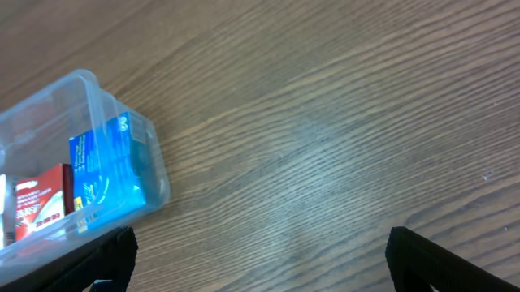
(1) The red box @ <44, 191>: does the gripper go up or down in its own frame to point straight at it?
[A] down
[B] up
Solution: A
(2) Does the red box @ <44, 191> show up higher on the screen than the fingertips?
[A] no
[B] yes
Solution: B
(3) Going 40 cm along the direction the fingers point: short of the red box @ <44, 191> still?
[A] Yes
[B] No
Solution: B
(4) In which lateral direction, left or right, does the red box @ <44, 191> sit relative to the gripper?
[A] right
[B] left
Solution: B
